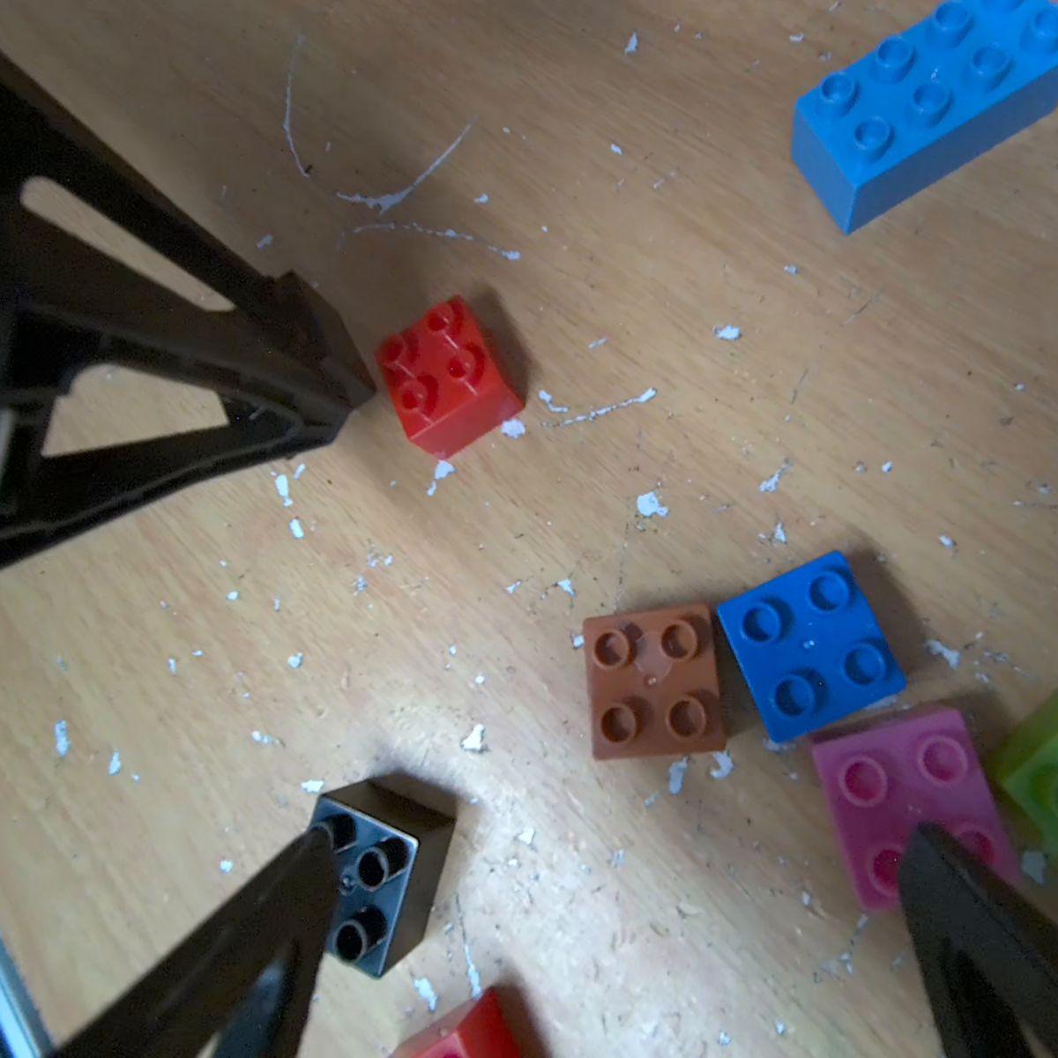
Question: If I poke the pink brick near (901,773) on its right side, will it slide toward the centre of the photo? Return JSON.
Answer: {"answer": "yes"}

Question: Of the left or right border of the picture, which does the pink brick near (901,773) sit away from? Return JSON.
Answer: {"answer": "left"}

